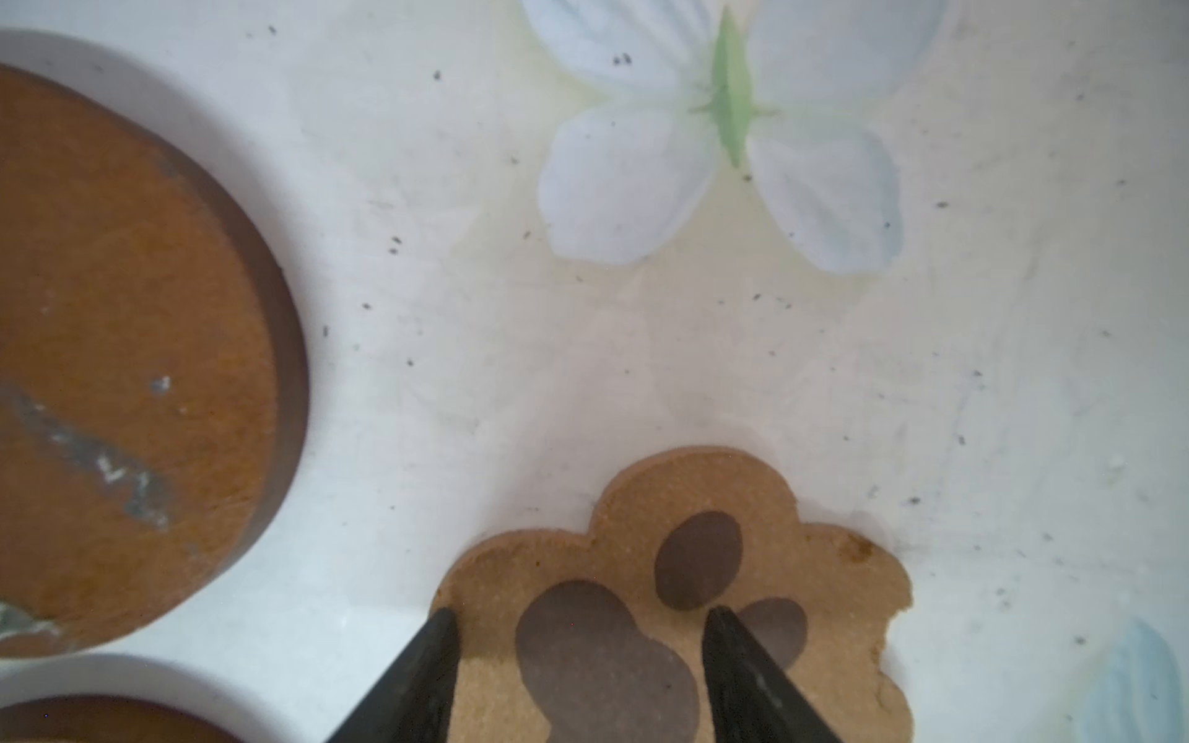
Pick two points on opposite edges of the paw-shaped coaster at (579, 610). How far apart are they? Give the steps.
True size: about 12.2 cm
Opposite edges: (437, 595), (910, 595)
Apparent size = 910 - 437 = 473 px
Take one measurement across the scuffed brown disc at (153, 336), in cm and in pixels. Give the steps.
True size: about 9.1 cm
Opposite edges: (153, 137), (153, 618)
Apparent size = 618 - 137 = 481 px
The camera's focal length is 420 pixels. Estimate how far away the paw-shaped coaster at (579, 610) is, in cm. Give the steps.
Depth = focal length * true size / apparent size = 420 * 12.2 / 473 = 10.8 cm
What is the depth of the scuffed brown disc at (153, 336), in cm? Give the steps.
Depth = focal length * true size / apparent size = 420 * 9.1 / 481 = 7.9 cm
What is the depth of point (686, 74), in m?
0.09
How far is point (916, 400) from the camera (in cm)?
10.6
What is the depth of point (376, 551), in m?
0.10
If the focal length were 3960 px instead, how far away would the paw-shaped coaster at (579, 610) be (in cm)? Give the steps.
Depth = focal length * true size / apparent size = 3960 * 12.2 / 473 = 102.1 cm
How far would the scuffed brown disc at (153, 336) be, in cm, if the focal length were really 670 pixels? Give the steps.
Depth = focal length * true size / apparent size = 670 * 9.1 / 481 = 12.7 cm
